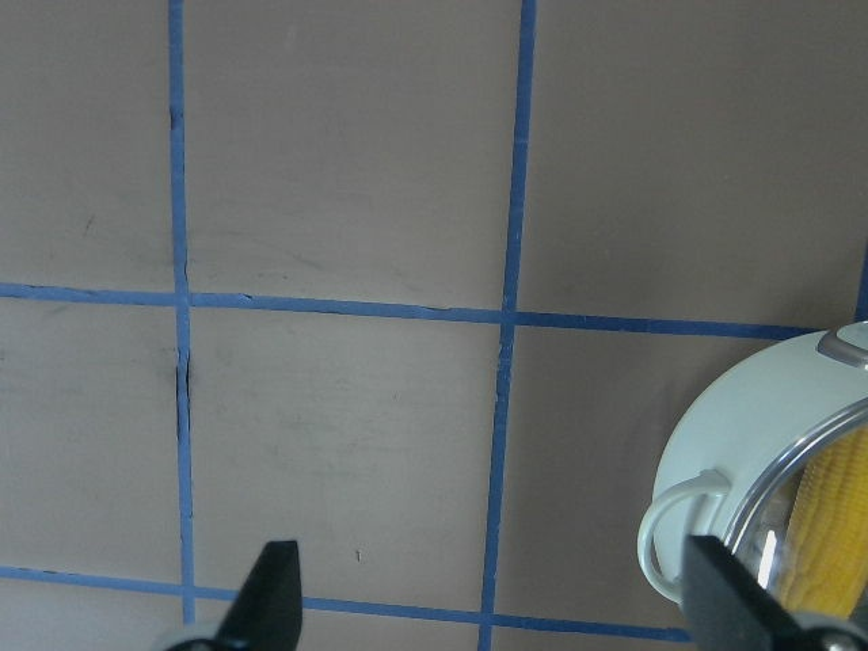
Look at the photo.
shift to point the gripper at the corn (cm): right: 21.3 and down: 10.7
fingertips to the corn along approach axis (cm): 19.4
